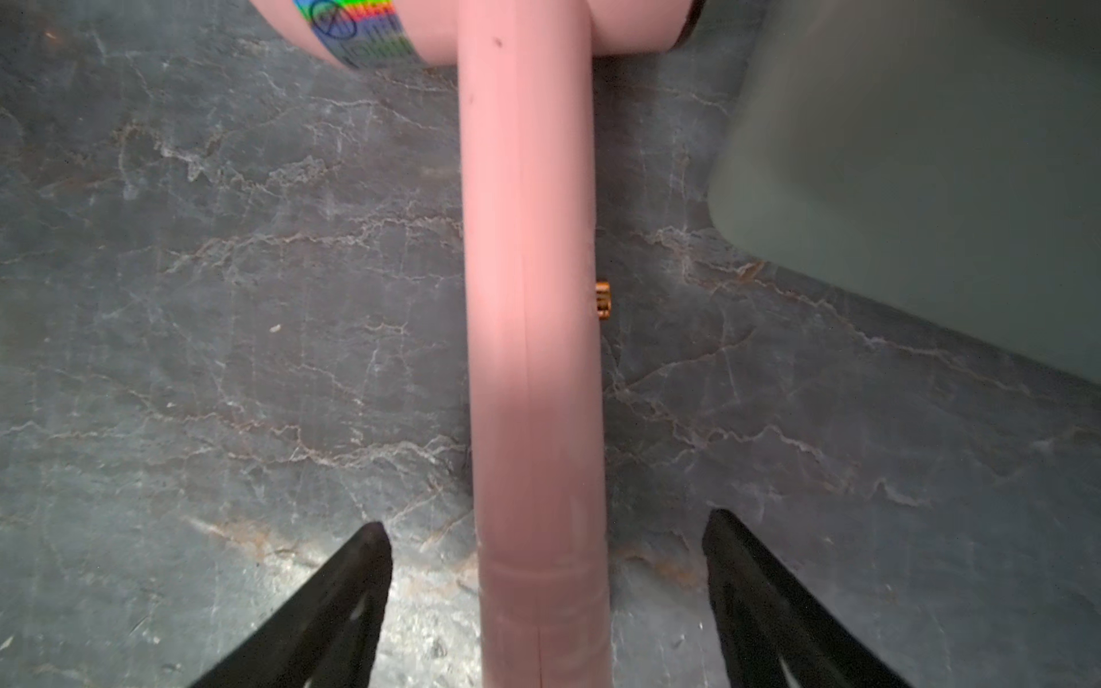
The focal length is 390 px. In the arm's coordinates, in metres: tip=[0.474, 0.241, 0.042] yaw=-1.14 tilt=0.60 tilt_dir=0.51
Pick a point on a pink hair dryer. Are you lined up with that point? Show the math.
Pink hair dryer: pixel (522, 46)
Where the gripper would land if it went straight down: (544, 552)
Gap right in the picture: about -0.005 m
Gap up in the picture: about 0.107 m
Picture right, in the arm's axes = (cos(yaw), sin(yaw)) = (cos(-1.14), sin(-1.14)) = (0.418, -0.909)
Picture up, in the arm's axes = (-sin(yaw), cos(yaw)) = (0.909, 0.418)
Move = gap right * picture right + gap up * picture up = -0.005 * (0.418, -0.909) + 0.107 * (0.909, 0.418) = (0.095, 0.049) m
Target = tip + move = (0.474, 0.241) + (0.095, 0.049) = (0.569, 0.290) m
Distance to move = sqrt(0.095^2 + 0.049^2) = 0.107 m
Lined up (within 0.02 m)? 0.107 >= 0.02, so no
